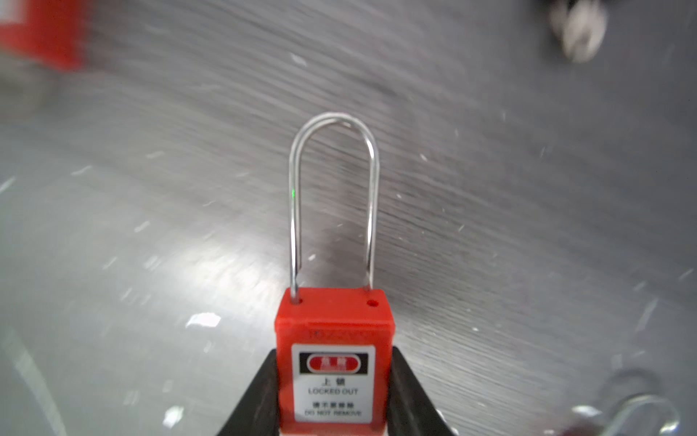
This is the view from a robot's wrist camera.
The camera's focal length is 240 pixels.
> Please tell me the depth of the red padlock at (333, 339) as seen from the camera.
3.0 inches
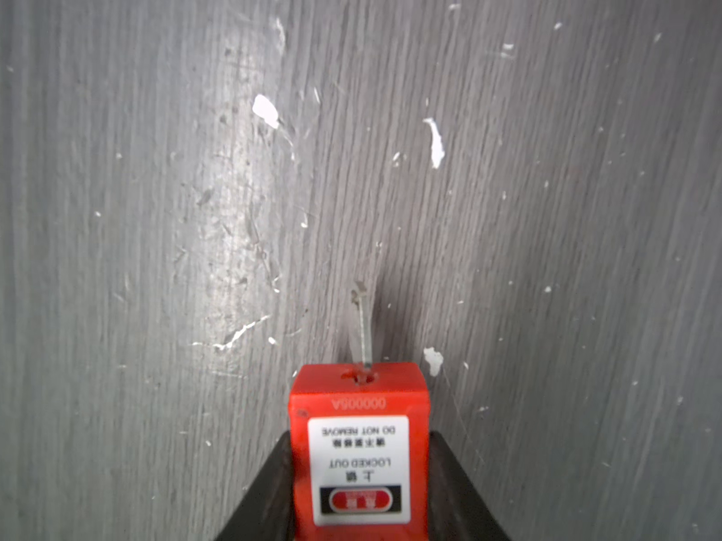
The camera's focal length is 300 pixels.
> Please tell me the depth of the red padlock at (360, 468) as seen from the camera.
3.2 inches
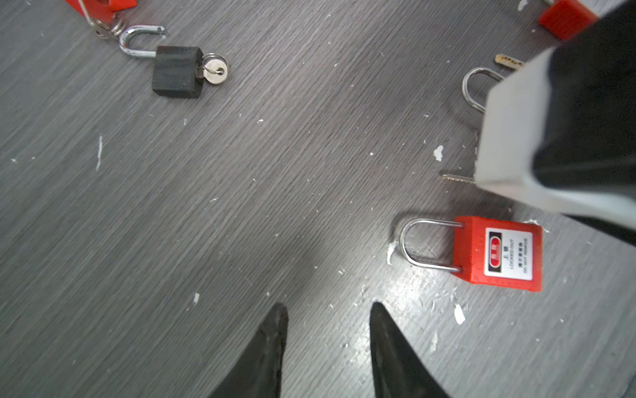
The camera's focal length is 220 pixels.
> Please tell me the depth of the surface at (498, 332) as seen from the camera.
6.0 inches
